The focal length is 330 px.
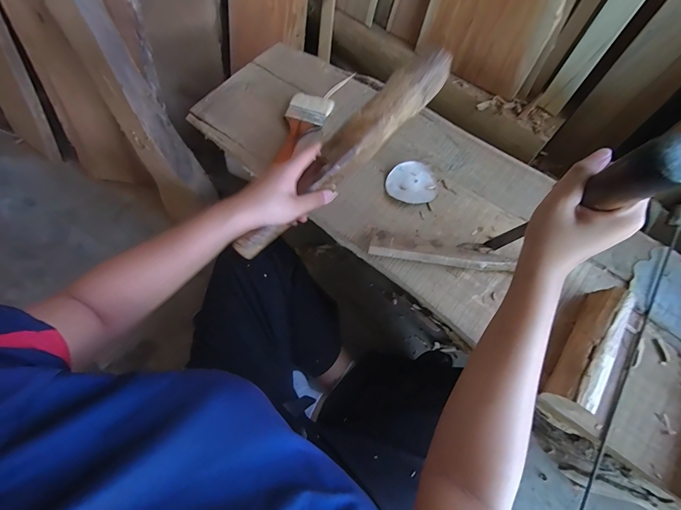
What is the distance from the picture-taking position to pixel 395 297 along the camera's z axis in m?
0.817

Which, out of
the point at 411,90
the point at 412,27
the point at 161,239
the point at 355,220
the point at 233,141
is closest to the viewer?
the point at 161,239

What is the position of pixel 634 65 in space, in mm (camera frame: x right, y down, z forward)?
(534, -345, 606)

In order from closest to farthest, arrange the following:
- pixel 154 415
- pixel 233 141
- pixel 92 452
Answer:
pixel 92 452 < pixel 154 415 < pixel 233 141

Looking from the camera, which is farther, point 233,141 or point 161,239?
point 233,141

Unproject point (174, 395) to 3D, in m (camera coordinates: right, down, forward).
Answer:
(-0.116, 0.099, 0.235)

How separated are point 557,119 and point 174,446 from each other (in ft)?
2.835

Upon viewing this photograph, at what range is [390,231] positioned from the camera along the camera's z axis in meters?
0.535

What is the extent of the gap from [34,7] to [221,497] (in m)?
0.916

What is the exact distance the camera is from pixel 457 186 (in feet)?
1.848

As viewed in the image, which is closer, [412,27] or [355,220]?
[355,220]

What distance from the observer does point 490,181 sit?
56.4 cm

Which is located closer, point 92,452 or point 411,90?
point 92,452

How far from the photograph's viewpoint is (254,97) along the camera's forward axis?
24.61 inches

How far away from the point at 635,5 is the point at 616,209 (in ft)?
1.770

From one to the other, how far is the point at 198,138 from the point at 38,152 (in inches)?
19.94

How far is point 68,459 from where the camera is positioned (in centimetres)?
16.5

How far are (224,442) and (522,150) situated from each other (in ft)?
2.543

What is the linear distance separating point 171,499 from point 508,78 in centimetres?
85.8

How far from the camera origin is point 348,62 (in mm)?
877

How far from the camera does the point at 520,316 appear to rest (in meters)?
0.310

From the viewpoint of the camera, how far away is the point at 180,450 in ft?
0.669

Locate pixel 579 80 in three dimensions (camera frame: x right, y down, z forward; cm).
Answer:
(46.9, -34.4, 65.7)
